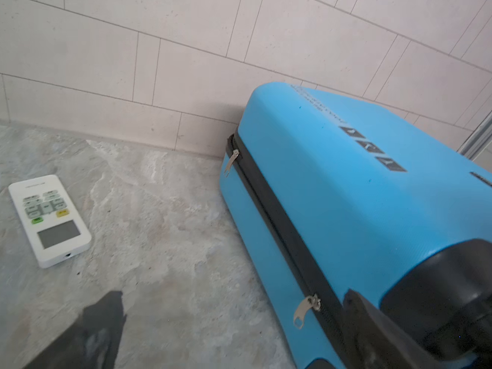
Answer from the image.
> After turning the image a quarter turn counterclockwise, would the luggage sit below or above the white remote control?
Above
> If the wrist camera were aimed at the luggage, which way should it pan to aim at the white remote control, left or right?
Left
